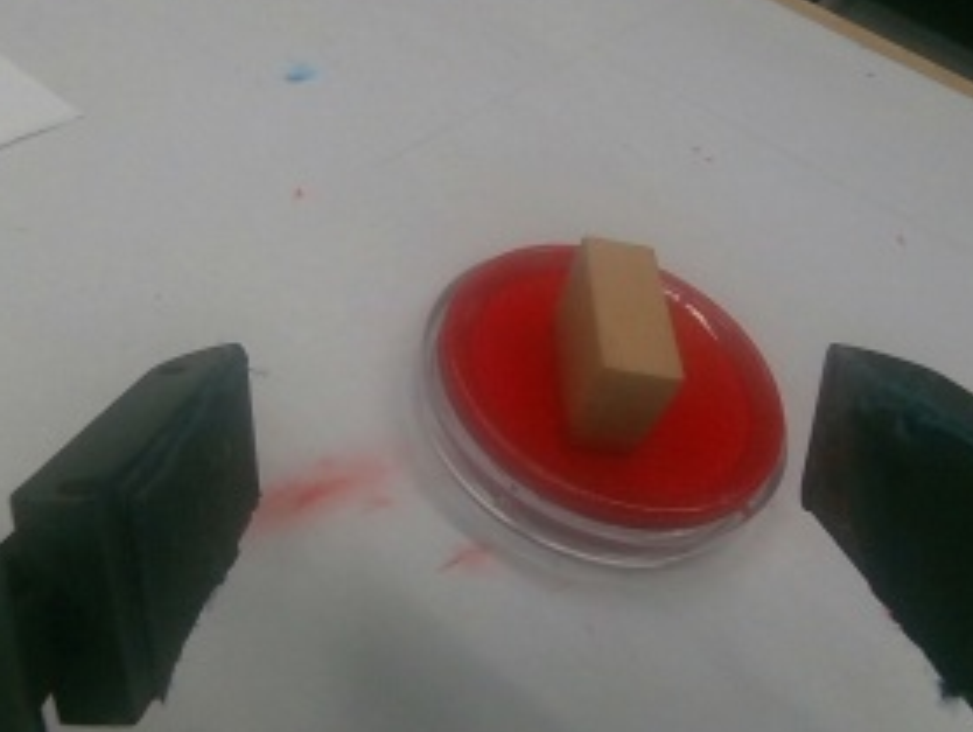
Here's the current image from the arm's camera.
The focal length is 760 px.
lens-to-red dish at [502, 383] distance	151 millimeters.
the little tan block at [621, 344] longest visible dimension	41 millimeters.
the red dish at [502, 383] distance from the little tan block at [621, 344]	28 millimeters.
